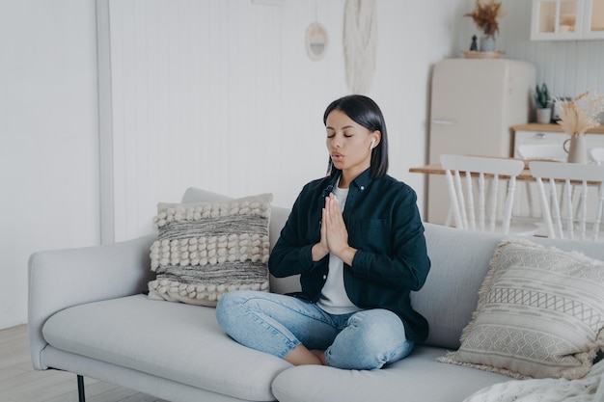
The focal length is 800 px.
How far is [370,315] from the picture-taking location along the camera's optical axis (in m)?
2.21

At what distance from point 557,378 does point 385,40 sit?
4390mm

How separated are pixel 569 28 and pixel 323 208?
446 centimetres

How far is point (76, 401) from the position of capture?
9.67 feet

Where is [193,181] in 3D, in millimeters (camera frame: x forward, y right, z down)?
(4523, -614, -109)

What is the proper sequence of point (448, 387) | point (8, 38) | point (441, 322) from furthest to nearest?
point (8, 38) → point (441, 322) → point (448, 387)

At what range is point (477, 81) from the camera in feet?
20.8

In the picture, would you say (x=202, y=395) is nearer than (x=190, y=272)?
Yes

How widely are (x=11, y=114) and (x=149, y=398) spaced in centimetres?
158

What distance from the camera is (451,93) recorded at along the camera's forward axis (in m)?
6.50

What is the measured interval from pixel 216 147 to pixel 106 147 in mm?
762

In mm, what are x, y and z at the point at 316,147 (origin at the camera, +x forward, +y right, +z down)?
(5500, 103, -372)

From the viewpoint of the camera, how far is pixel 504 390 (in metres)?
1.86

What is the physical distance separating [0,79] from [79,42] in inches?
18.4

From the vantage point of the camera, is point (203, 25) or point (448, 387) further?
point (203, 25)

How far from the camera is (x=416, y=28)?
640 cm

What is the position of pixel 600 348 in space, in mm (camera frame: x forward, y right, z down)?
(1993, 744, 368)

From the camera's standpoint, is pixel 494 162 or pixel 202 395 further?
pixel 494 162

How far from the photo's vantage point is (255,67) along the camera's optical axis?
16.0 feet

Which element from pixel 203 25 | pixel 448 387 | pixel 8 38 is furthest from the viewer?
pixel 203 25

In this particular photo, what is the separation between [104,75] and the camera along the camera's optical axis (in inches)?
158

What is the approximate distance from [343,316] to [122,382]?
714mm

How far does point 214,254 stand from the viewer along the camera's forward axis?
2812 mm
